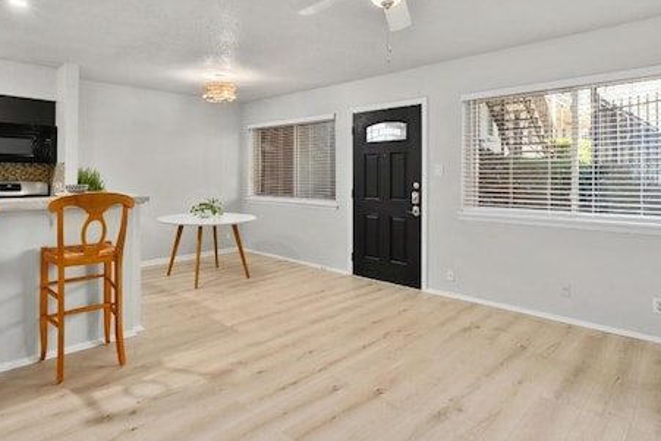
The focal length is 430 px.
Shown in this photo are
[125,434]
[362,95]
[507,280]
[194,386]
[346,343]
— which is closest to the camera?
[125,434]

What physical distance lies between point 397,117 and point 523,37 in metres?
1.45

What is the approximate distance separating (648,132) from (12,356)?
4.72 m

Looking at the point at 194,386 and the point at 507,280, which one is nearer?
the point at 194,386

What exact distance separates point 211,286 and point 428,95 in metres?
3.05

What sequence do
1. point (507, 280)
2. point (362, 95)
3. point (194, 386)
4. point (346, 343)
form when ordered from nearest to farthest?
point (194, 386), point (346, 343), point (507, 280), point (362, 95)

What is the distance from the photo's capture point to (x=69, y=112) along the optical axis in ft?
14.1

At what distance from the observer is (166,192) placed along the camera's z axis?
5.75 m

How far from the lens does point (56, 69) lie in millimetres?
4332

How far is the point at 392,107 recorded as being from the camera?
4877 millimetres

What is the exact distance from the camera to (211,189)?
20.7 feet

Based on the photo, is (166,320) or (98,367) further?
(166,320)

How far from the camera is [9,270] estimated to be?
2.46m

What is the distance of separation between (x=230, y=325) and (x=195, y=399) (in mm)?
1119

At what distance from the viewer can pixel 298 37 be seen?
3601 millimetres

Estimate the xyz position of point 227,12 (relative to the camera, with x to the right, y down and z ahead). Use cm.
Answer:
(-75, -152, 299)

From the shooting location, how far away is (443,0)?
2.94m

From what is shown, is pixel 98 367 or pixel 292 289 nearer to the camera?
pixel 98 367

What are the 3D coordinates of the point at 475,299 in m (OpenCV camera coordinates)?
(1.36, 0.74, 4.42)

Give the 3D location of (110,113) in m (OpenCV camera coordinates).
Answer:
(-2.78, -1.35, 5.05)

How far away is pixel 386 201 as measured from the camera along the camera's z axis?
502cm

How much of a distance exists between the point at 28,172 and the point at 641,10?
225 inches

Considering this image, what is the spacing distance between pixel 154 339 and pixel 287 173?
354cm
